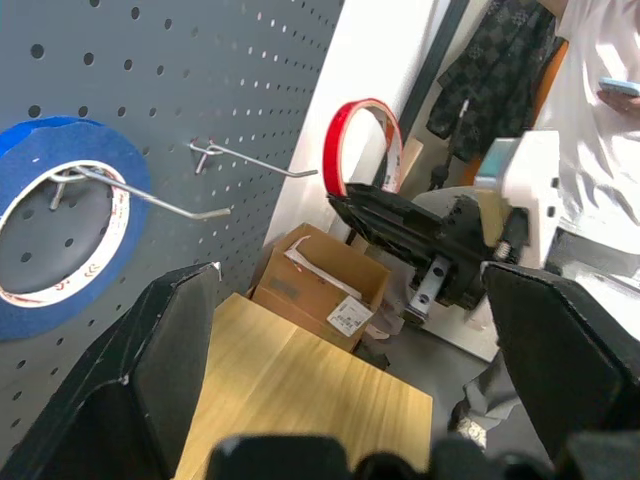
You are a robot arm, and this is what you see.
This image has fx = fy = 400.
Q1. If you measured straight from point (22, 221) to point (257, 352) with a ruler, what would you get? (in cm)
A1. 30.1 centimetres

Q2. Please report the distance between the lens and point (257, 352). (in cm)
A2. 43.5 centimetres

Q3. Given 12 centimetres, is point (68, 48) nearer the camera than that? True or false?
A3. false

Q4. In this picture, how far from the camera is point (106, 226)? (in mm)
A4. 226 millimetres

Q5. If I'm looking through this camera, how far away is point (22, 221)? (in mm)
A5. 172 millimetres

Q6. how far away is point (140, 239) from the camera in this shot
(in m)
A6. 0.265 metres

